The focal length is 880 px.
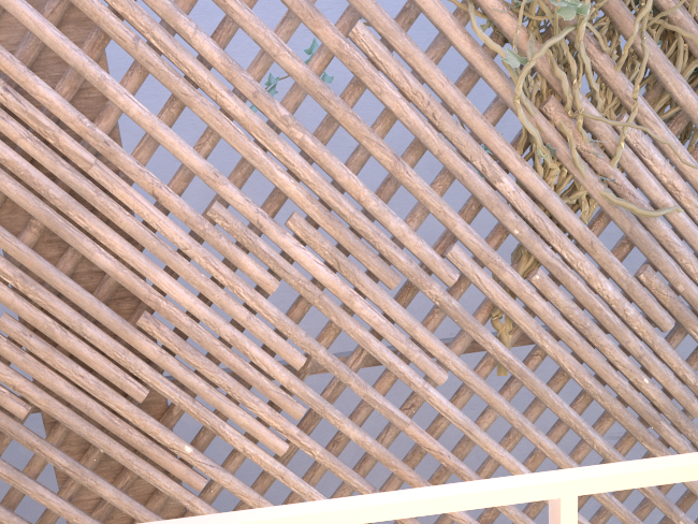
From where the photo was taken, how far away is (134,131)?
3.19 metres

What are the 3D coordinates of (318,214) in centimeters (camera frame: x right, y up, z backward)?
(-6, 8, -178)

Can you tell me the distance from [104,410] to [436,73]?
869 mm

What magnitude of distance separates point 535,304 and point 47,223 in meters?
0.95

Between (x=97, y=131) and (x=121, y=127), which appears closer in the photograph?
(x=97, y=131)

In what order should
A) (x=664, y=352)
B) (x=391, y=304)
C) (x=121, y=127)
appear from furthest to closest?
(x=121, y=127)
(x=664, y=352)
(x=391, y=304)

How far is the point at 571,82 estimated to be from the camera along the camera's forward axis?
189cm

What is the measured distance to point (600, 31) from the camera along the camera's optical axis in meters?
1.93

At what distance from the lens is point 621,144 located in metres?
1.90

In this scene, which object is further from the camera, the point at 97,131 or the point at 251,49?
the point at 251,49

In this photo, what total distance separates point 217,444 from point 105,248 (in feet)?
5.30

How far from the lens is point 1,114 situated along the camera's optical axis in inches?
65.4

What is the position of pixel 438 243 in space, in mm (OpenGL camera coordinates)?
(181, 30, -1908)

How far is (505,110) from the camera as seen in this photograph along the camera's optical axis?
6.32ft

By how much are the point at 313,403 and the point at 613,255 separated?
2.36ft

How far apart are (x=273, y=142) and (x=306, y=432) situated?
1.80ft

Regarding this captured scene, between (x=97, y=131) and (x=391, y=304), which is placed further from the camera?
(x=391, y=304)

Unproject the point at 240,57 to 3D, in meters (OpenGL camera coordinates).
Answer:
(-0.35, 0.60, -3.22)

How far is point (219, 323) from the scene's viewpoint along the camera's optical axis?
175cm

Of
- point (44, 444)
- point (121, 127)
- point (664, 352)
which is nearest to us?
point (44, 444)

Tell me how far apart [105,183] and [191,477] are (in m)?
0.55

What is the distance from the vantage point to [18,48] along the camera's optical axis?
173cm

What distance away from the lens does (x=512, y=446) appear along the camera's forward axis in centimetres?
196
